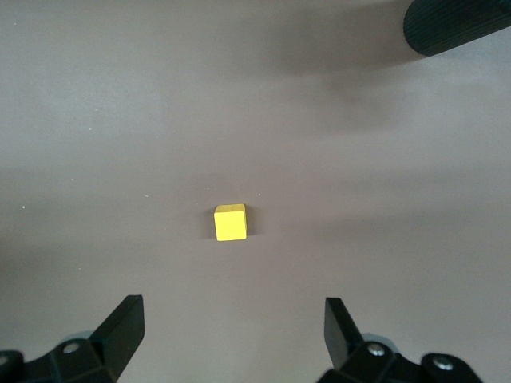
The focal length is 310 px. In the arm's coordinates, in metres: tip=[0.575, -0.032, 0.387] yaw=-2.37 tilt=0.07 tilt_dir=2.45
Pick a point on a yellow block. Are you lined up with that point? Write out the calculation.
Yellow block: at (229, 215)
Going straight down, the gripper lands at: (247, 185)
Offset right in the picture ≈ -0.029 m
Offset up in the picture ≈ -0.040 m
Picture right, in the arm's axes = (cos(yaw), sin(yaw)) = (cos(-2.37), sin(-2.37)) = (-0.717, -0.697)
Picture up, in the arm's axes = (-sin(yaw), cos(yaw)) = (0.697, -0.717)
Move = offset right * picture right + offset up * picture up = -0.029 * (-0.717, -0.697) + (-0.040) * (0.697, -0.717) = (-0.007, 0.049) m
New position = tip + move = (0.575, -0.032) + (-0.007, 0.049) = (0.568, 0.017) m
Length of the move = sqrt((-0.007)^2 + 0.049^2) = 0.049 m
Lined up (within 0.02 m)? 0.049 >= 0.02, so no
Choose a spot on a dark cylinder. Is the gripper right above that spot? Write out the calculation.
Dark cylinder: at (439, 25)
Going straight down, the gripper lands at: (247, 185)
Offset right in the picture ≈ 0.258 m
Offset up in the picture ≈ 0.228 m
Picture right, in the arm's axes = (cos(yaw), sin(yaw)) = (cos(-2.37), sin(-2.37)) = (-0.717, -0.697)
Picture up, in the arm's axes = (-sin(yaw), cos(yaw)) = (0.697, -0.717)
Move = offset right * picture right + offset up * picture up = 0.258 * (-0.717, -0.697) + 0.228 * (0.697, -0.717) = (-0.026, -0.343) m
New position = tip + move = (0.575, -0.032) + (-0.026, -0.343) = (0.549, -0.375) m
Length of the move = sqrt((-0.026)^2 + (-0.343)^2) = 0.344 m
Lined up (within 0.02 m)? 0.344 >= 0.02, so no
